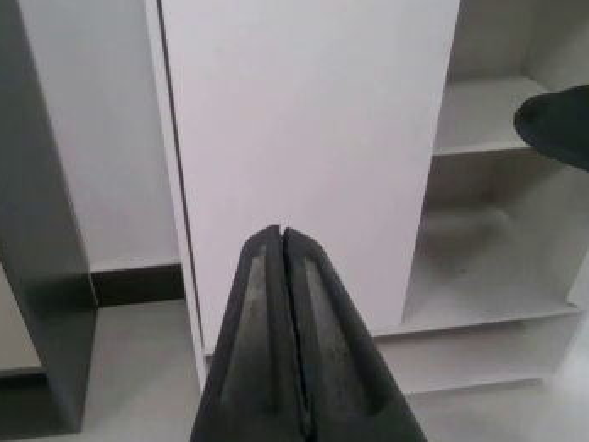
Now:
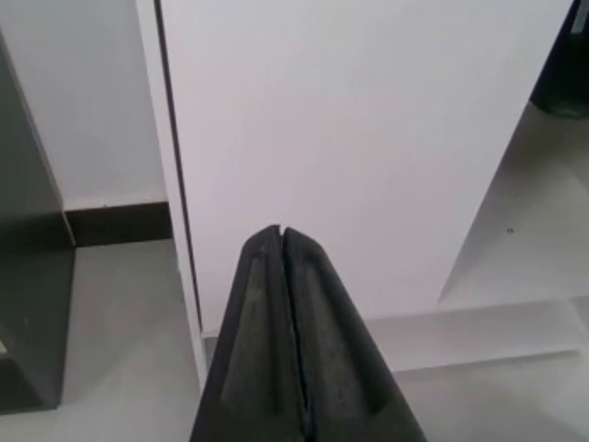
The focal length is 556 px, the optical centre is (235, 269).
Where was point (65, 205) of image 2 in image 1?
[91, 267]
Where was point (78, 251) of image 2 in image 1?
[100, 310]
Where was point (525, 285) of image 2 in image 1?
[476, 310]
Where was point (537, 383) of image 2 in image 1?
[505, 407]
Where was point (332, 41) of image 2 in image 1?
[286, 99]
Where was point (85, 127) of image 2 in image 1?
[112, 200]
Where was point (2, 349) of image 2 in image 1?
[38, 364]
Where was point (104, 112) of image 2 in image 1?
[127, 188]
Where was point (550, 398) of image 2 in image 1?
[518, 419]
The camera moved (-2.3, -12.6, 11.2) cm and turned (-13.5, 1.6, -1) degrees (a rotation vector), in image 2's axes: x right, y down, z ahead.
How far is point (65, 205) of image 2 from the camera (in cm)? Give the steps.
In image 1: (91, 267)
Lens distortion: small
Without the rotation = (91, 267) rotated by (13.5, -1.6, 1) degrees = (71, 130)
Parallax in y = 130 − 205 = -75 px
Pixels from centre = 130 − 269 = -139 px
Depth = (focal length × move down − pixels from centre × move ahead) / parallax = (556 × (-12.6) − (-139) × 11.2) / (-75) = (-7005.6 − (-1556.8)) / (-75) = -5448.8 / (-75) = 72.7 cm
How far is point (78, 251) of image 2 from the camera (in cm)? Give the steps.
In image 1: (100, 310)
Lens distortion: small
Without the rotation = (100, 310) rotated by (13.5, -1.6, 1) degrees = (82, 175)
Parallax in y = 175 − 251 = -76 px
Pixels from centre = 175 − 269 = -94 px
Depth = (focal length × move down − pixels from centre × move ahead) / parallax = (556 × (-12.6) − (-94) × 11.2) / (-76) = (-7005.6 − (-1052.8)) / (-76) = -5952.8 / (-76) = 78.3 cm
